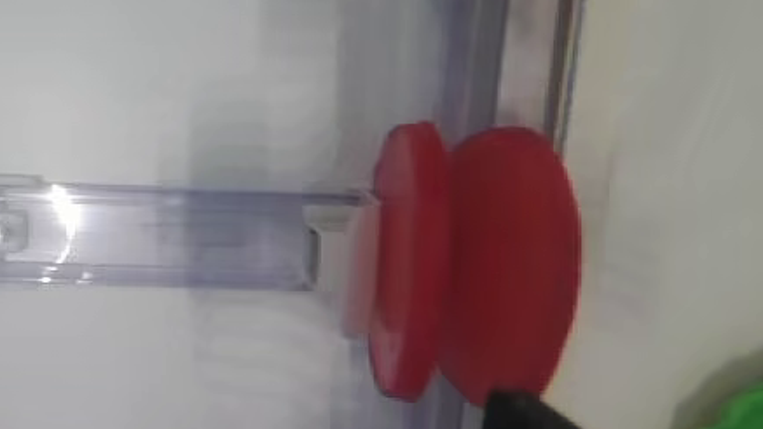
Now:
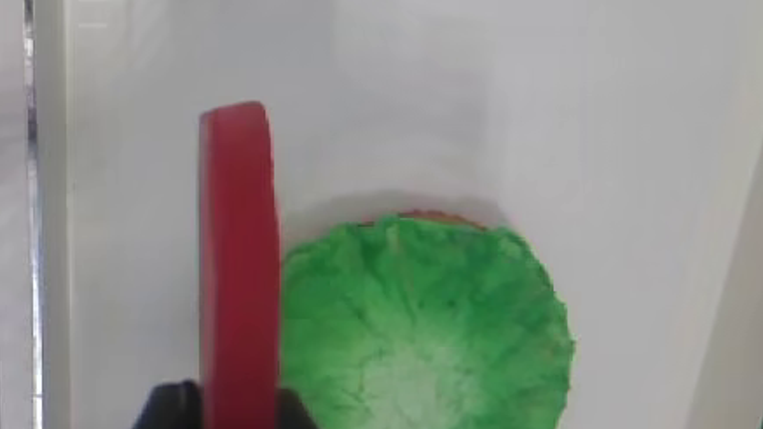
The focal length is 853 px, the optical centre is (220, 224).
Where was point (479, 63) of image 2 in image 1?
out of view
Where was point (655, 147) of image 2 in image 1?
out of view
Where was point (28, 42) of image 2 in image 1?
hidden
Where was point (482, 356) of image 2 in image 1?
out of view
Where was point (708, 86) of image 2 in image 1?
out of view
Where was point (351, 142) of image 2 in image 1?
out of view
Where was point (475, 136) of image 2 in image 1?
out of view
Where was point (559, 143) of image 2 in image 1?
out of view
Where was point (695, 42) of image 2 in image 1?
out of view
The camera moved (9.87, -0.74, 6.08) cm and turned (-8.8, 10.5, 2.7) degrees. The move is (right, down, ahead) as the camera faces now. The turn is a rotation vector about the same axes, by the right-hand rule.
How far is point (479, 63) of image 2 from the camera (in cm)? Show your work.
In image 1: out of view, so can't triangulate
Depth by eye ≈ 26.2 cm
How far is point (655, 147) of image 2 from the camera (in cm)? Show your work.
In image 1: out of view, so can't triangulate
Depth by eye ≈ 28.2 cm
